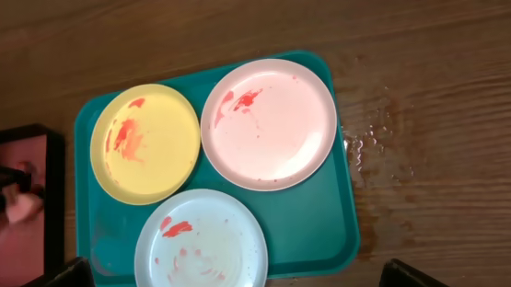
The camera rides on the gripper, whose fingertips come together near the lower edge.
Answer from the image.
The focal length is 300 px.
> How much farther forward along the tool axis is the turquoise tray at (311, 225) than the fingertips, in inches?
approx. 9.9 in
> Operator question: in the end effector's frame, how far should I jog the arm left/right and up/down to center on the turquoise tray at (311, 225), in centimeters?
right by 9.9 cm / down by 16.4 cm
